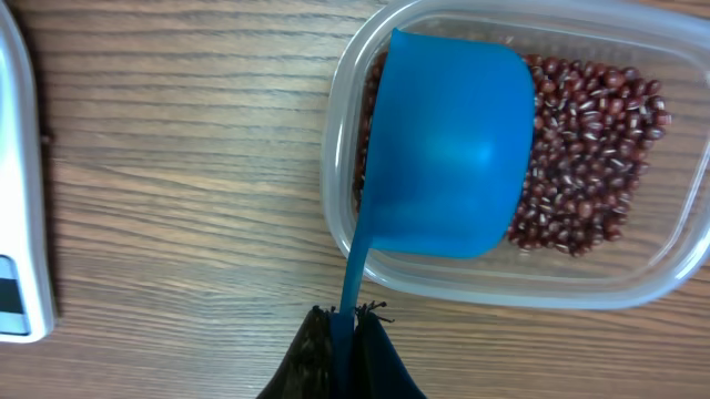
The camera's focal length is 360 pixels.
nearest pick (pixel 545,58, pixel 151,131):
Pixel 545,58
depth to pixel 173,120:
19.3 cm
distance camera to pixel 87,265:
21.3 cm
